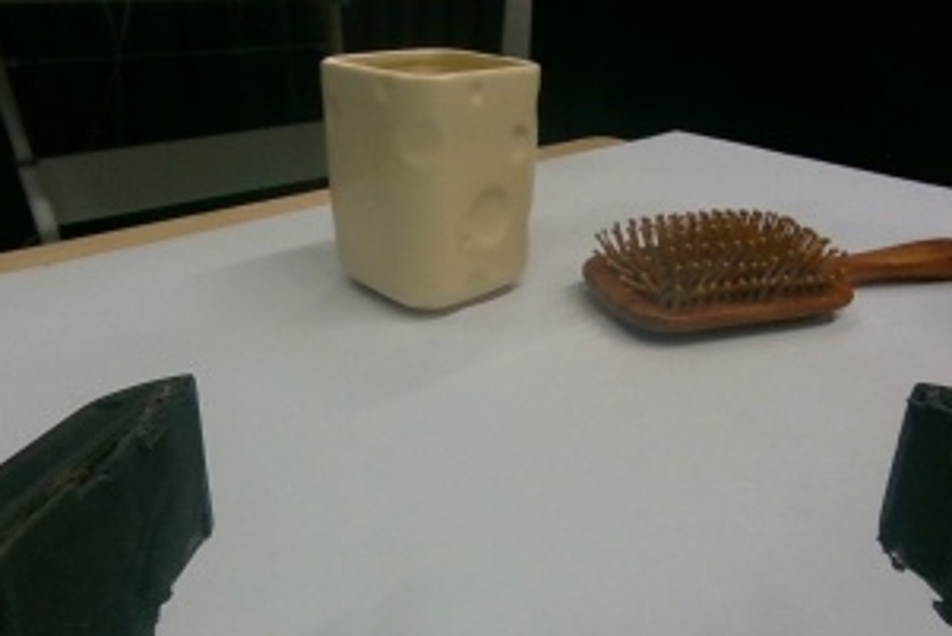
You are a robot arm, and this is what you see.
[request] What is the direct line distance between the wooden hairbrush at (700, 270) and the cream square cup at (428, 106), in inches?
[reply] 6
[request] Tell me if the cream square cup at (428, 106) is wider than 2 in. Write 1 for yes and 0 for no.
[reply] 1
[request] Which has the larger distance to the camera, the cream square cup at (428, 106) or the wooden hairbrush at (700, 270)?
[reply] wooden hairbrush
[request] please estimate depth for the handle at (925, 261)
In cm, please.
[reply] 38
